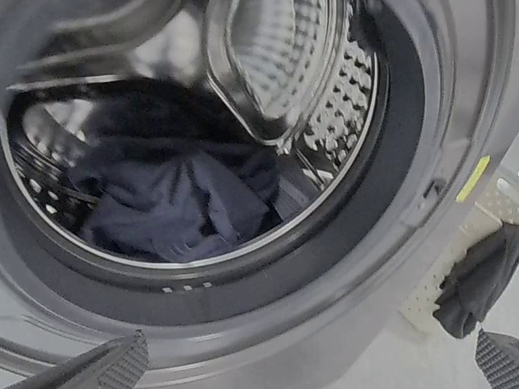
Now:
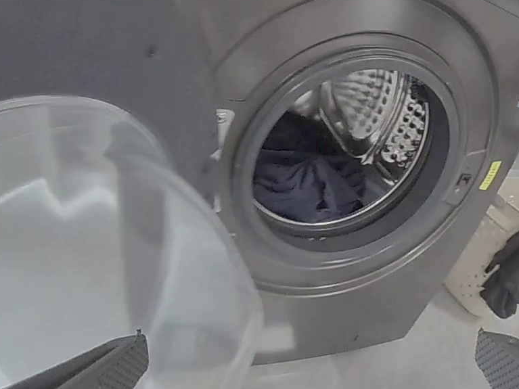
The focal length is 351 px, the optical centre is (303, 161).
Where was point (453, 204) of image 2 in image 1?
[414, 224]
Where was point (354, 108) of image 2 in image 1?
[262, 73]
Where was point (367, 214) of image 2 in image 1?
[284, 238]
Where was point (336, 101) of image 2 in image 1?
[235, 62]
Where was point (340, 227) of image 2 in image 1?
[240, 264]
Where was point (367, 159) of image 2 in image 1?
[283, 147]
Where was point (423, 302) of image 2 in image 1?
[370, 336]
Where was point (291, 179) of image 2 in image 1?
[156, 188]
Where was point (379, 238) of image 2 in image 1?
[297, 289]
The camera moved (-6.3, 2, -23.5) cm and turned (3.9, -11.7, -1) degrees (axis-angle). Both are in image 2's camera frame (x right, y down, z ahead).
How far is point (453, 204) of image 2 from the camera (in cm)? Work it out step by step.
In image 1: (414, 224)
Lens distortion: too large to triangulate
Depth by eye ~ 54.8 cm
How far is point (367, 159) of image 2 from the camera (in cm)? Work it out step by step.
In image 1: (283, 147)
Lens distortion: small
Without the rotation = (283, 147) rotated by (-3.9, 11.7, 1) degrees = (355, 171)
Disparity in x = 355 - 367 = -12 px
Pixels from centre = 355 - 303 = 52 px
Depth = (focal length * move right - pixels from centre * move ahead) / disparity = (351 * (-6.3) - 52 * (-23.5)) / (-12) = (-2211.3 - (-1222)) / (-12) = -989.3 / (-12) = 82.4 cm
